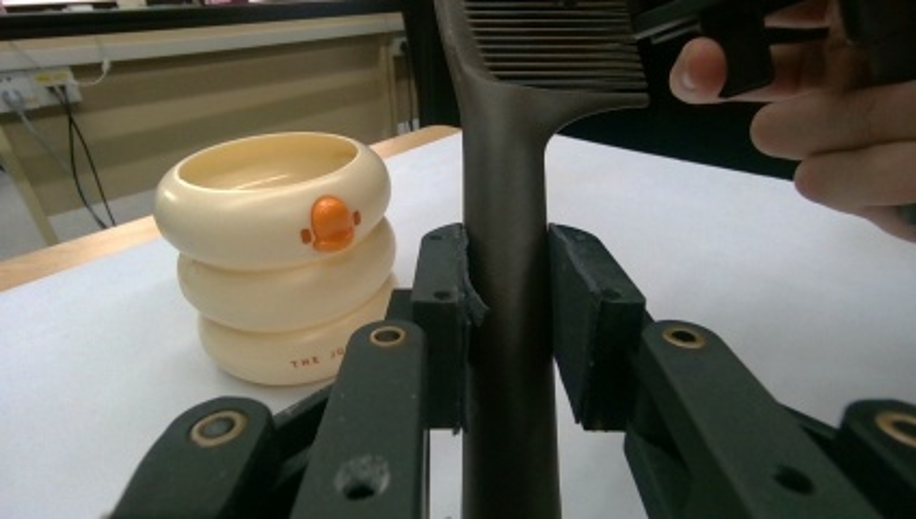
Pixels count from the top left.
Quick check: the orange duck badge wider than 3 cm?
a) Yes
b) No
b
